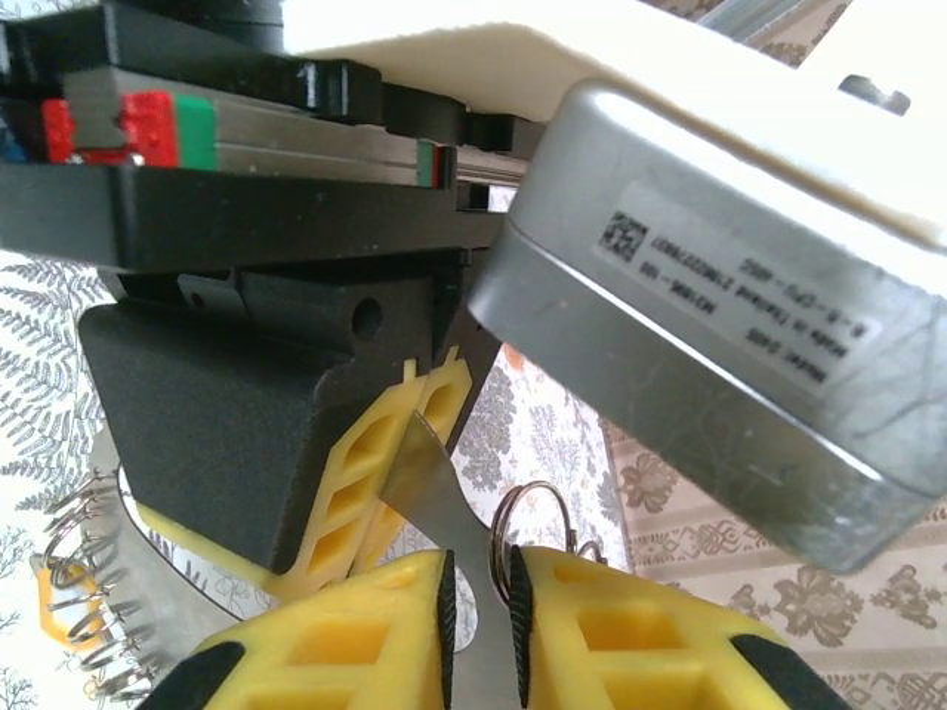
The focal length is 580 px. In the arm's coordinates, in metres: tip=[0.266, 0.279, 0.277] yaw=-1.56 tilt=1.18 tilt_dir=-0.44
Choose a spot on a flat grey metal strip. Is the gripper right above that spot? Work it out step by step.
Flat grey metal strip: pixel (422, 474)
Where the gripper would land: (456, 580)
Offset right in the picture ≈ -0.007 m
Offset up in the picture ≈ 0.017 m
Picture right, in the arm's axes = (cos(yaw), sin(yaw)) = (cos(-1.56), sin(-1.56)) = (0.011, -1.000)
Picture up, in the arm's axes = (-sin(yaw), cos(yaw)) = (1.000, 0.011)
Move = offset right * picture right + offset up * picture up = -0.007 * (0.011, -1.000) + 0.017 * (1.000, 0.011) = (0.017, 0.007) m
Target = tip + move = (0.266, 0.279) + (0.017, 0.007) = (0.283, 0.286) m
Length of the move = sqrt(0.017^2 + 0.007^2) = 0.018 m
Lined up (within 0.02 m)? 0.018 < 0.02, so yes
